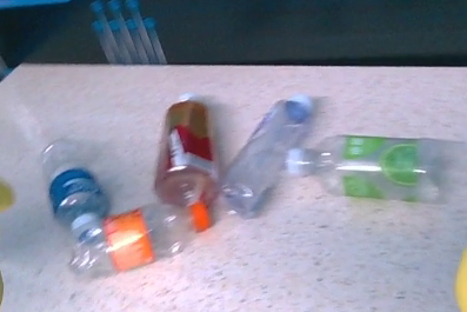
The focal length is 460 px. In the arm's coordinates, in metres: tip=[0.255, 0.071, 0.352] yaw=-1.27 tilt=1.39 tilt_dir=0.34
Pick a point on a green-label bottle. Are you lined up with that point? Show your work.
Green-label bottle: at (388, 165)
Spot straight below the gripper: below the picture
Offset right in the picture ≈ 0.101 m
Offset up in the picture ≈ 0.275 m
Picture right, in the arm's axes = (cos(yaw), sin(yaw)) = (cos(-1.27), sin(-1.27)) = (0.296, -0.955)
Picture up, in the arm's axes = (-sin(yaw), cos(yaw)) = (0.955, 0.296)
Move = offset right × picture right + offset up × picture up = 0.101 × (0.296, -0.955) + 0.275 × (0.955, 0.296) = (0.293, -0.015) m
Target = tip + move = (0.255, 0.071) + (0.293, -0.015) = (0.548, 0.056) m
Length of the move = √(0.293² + (-0.015)²) = 0.293 m
Lined up (within 0.02 m)? 0.293 ≥ 0.02, so no
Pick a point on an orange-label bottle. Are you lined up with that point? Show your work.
Orange-label bottle: at (134, 236)
Spot straight below the gripper: below the picture
Offset right in the picture ≈ -0.169 m
Offset up in the picture ≈ 0.246 m
Picture right, in the arm's axes = (cos(yaw), sin(yaw)) = (cos(-1.27), sin(-1.27)) = (0.296, -0.955)
Picture up, in the arm's axes = (-sin(yaw), cos(yaw)) = (0.955, 0.296)
Move = offset right × picture right + offset up × picture up = -0.169 × (0.296, -0.955) + 0.246 × (0.955, 0.296) = (0.185, 0.234) m
Target = tip + move = (0.255, 0.071) + (0.185, 0.234) = (0.440, 0.305) m
Length of the move = √(0.185² + 0.234²) = 0.298 m
Lined up (within 0.02 m)? 0.298 ≥ 0.02, so no
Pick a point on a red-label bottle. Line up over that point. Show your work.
Red-label bottle: at (187, 150)
Spot straight below the gripper: below the picture
Offset right in the picture ≈ -0.108 m
Offset up in the picture ≈ 0.333 m
Picture right, in the arm's axes = (cos(yaw), sin(yaw)) = (cos(-1.27), sin(-1.27)) = (0.296, -0.955)
Picture up, in the arm's axes = (-sin(yaw), cos(yaw)) = (0.955, 0.296)
Move = offset right × picture right + offset up × picture up = -0.108 × (0.296, -0.955) + 0.333 × (0.955, 0.296) = (0.286, 0.202) m
Target = tip + move = (0.255, 0.071) + (0.286, 0.202) = (0.541, 0.273) m
Length of the move = √(0.286² + 0.202²) = 0.350 m
Already lined up (within 0.02 m)? 0.350 ≥ 0.02, so no
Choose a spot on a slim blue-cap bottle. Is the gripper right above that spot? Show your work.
Slim blue-cap bottle: at (262, 157)
Spot straight below the gripper: below the picture
Offset right in the picture ≈ -0.026 m
Offset up in the picture ≈ 0.325 m
Picture right, in the arm's axes = (cos(yaw), sin(yaw)) = (cos(-1.27), sin(-1.27)) = (0.296, -0.955)
Picture up, in the arm's axes = (-sin(yaw), cos(yaw)) = (0.955, 0.296)
Move = offset right × picture right + offset up × picture up = -0.026 × (0.296, -0.955) + 0.325 × (0.955, 0.296) = (0.303, 0.121) m
Target = tip + move = (0.255, 0.071) + (0.303, 0.121) = (0.558, 0.192) m
Length of the move = √(0.303² + 0.121²) = 0.326 m
Lined up (within 0.02 m)? 0.326 ≥ 0.02, so no
